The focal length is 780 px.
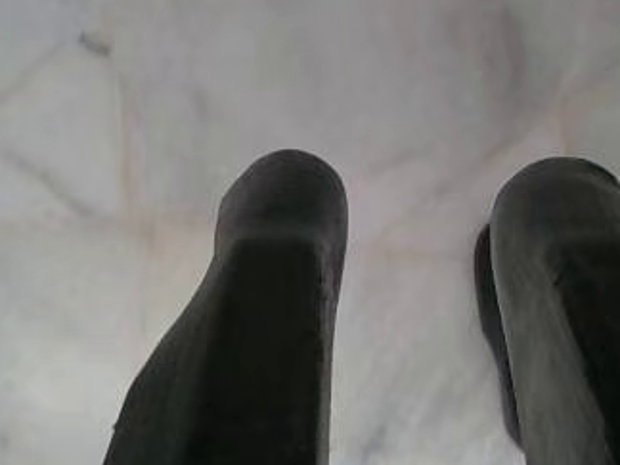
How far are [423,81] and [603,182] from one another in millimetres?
524

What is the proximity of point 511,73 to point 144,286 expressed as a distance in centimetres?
34.6

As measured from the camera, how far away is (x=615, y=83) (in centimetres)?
59.0

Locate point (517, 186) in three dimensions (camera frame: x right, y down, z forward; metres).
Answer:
(0.029, -0.006, 0.106)

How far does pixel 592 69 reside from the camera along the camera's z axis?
0.592 m

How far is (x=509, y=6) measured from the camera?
0.598 m

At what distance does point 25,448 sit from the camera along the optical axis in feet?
2.240

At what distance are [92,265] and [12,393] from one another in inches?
5.06

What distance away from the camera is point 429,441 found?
2.058ft

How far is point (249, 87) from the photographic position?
63.4cm

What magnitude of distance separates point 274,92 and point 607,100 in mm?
267

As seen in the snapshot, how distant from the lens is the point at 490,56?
23.74 inches

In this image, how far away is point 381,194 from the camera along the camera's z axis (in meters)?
0.624

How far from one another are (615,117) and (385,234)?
20.4 cm

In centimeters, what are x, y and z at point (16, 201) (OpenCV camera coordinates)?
(-24.6, -2.7, 67.2)

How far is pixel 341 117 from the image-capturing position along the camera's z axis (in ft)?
2.051

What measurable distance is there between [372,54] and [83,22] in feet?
0.808

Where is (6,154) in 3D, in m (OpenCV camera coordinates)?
(-0.255, -0.067, 0.671)
